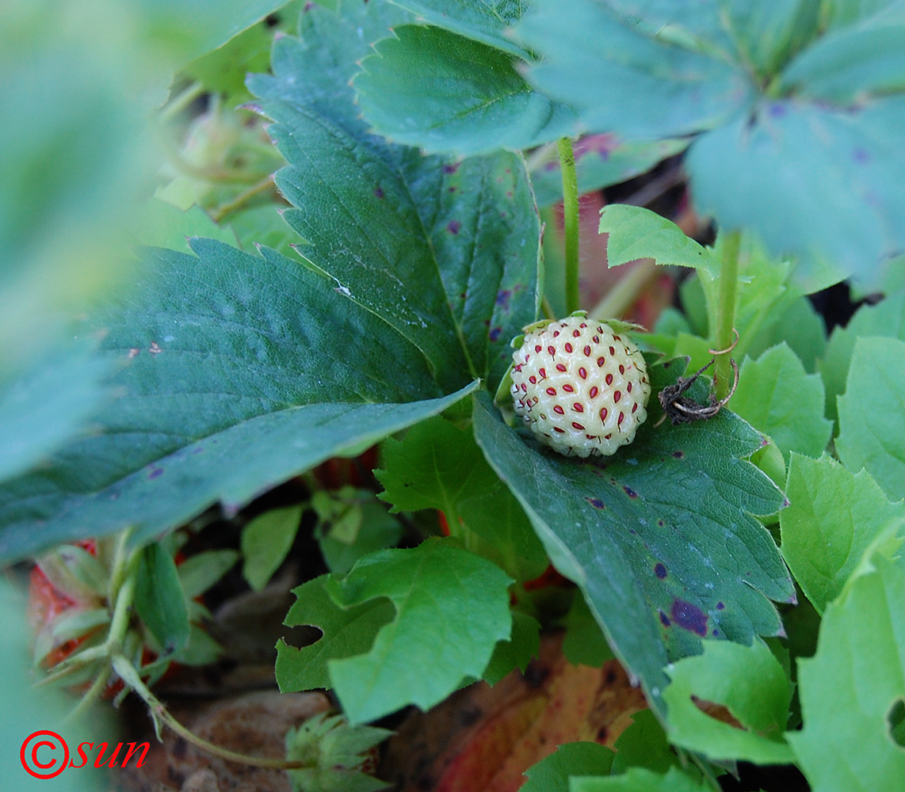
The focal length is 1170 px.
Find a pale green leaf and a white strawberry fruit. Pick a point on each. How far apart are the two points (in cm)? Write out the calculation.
Pale green leaf: at (454, 96), depth ≈ 18.4 cm
White strawberry fruit: at (580, 385), depth ≈ 18.2 cm
Offset in the image plane ≈ 4.9 cm
Depth offset = 18.4 - 18.2 = 0.2 cm
Total distance = sqrt(offset in the image plane^2 + depth offset^2) = sqrt(4.9^2 + 0.2^2) = 4.9 cm
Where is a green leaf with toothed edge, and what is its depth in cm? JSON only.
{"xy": [656, 531], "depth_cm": 18.2}
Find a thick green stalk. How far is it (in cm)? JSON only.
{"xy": [569, 222], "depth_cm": 20.9}
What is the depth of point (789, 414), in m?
0.212
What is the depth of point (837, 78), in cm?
14.6
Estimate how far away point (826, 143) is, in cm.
14.4
